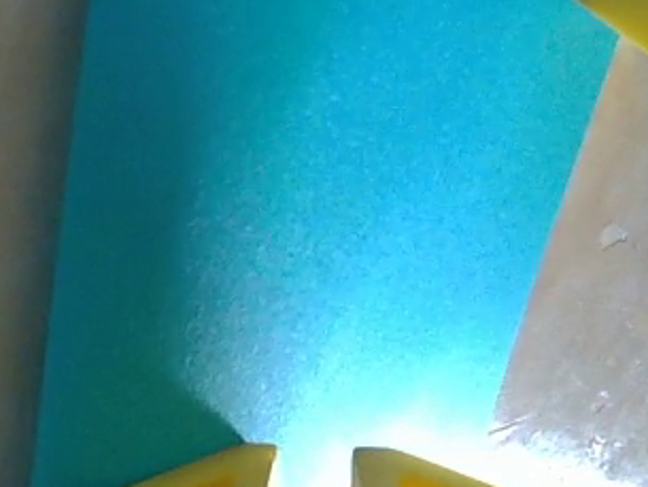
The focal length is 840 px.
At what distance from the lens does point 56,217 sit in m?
0.075

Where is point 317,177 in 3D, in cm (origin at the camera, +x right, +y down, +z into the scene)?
(-0.1, -0.8, 9.6)

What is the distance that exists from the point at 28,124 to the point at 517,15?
68mm

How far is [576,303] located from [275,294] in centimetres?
8.8

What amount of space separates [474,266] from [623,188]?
47mm

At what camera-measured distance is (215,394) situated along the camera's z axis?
0.329 ft

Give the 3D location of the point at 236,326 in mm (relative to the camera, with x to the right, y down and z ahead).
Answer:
(-10, 9, 98)

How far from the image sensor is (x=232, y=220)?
0.090 m

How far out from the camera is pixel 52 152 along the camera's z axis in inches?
2.81

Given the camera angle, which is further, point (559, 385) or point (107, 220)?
point (559, 385)

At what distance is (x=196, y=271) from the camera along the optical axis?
89 mm

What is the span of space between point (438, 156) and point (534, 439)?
95 millimetres

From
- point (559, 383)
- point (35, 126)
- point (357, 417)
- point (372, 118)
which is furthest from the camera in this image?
point (559, 383)

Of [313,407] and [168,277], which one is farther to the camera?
[313,407]

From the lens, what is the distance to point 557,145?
13.2 cm

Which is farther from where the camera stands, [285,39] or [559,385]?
[559,385]

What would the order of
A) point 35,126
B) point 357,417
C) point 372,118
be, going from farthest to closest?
point 357,417 → point 372,118 → point 35,126

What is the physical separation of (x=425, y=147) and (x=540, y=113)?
0.085 feet

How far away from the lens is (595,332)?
18.2cm

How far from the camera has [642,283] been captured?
0.621 feet

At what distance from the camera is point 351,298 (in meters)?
0.111

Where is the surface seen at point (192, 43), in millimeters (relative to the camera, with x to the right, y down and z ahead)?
(-12, -18, 76)
